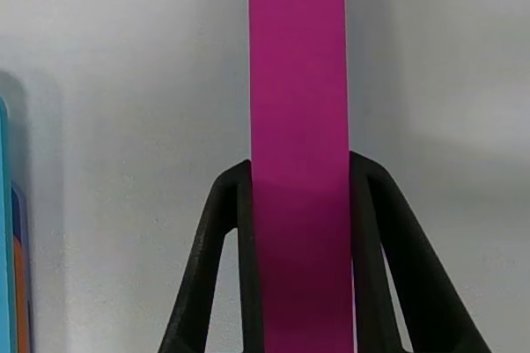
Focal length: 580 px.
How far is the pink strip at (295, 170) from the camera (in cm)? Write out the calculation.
True size ≈ 2.0 cm
Edge pixels: (250, 172), (348, 168)
Apparent size = √((348 − 250)² + (172 − 168)²) = 98 px
Depth = focal length × true size ÷ apparent size = 580 × 2.0 ÷ 98 = 11.8 cm
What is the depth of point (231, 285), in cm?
13.7
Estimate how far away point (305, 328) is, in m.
0.119
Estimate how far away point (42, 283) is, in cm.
14.1
